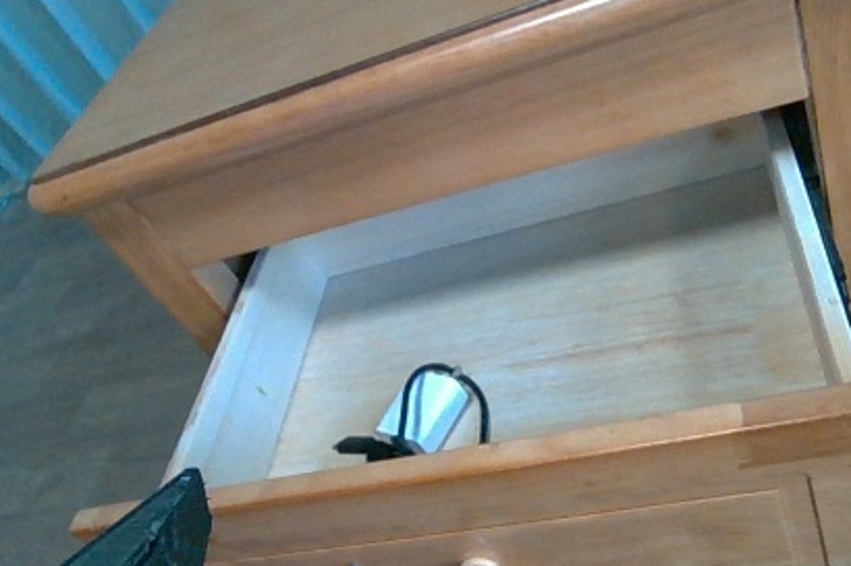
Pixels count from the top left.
Operator: How much left-right adjustment before the fingers are lined up with the drawer near (696,459)? Measure in centimeters.
Robot: 7.6 centimetres to the right.
Operator: Robot, how far forward along the tool axis is the drawer near (696,459) from your fingertips? Measure in centimeters.
Robot: About 15.8 centimetres.
